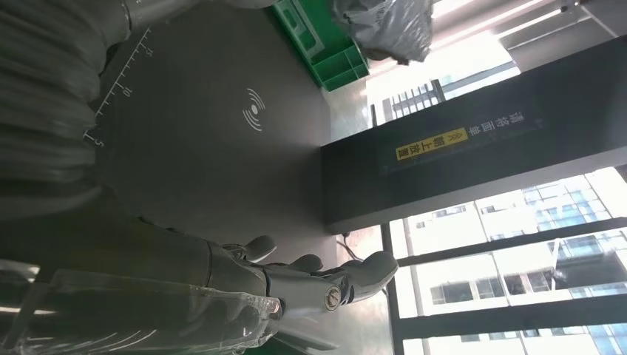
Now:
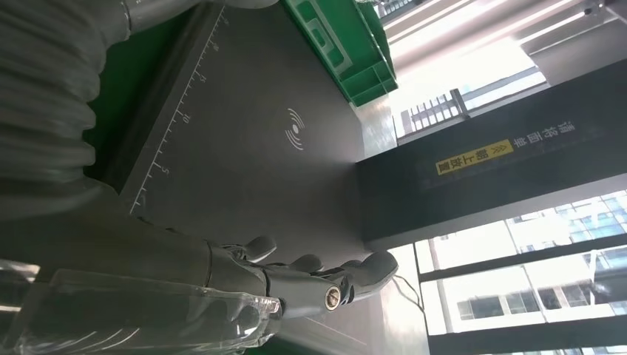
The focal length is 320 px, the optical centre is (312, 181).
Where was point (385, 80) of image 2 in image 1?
[357, 66]
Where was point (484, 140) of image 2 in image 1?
[442, 128]
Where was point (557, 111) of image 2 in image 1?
[510, 101]
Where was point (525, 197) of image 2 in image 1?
[475, 183]
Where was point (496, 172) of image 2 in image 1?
[451, 159]
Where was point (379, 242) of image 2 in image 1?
[340, 225]
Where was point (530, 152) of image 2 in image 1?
[483, 140]
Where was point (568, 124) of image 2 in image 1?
[519, 114]
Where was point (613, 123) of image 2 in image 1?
[557, 114]
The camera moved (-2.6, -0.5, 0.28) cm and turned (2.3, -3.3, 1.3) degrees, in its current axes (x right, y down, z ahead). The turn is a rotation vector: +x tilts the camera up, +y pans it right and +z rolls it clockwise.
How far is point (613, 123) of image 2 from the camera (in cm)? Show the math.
Match in image 1: (557, 114)
Lens distortion: small
Corrected for the turn = (557, 114) rotated by (-2.3, 3.3, -1.3) degrees = (584, 119)
Parallax in x = 584 - 613 = -29 px
Pixels from centre = 584 - 312 = 272 px
Depth = (focal length * move right - pixels from centre * move ahead) / parallax = (320 * (-2.6) - 272 * 0.28) / (-29) = (-832 - 76.16) / (-29) = -908.16 / (-29) = 31.3 cm
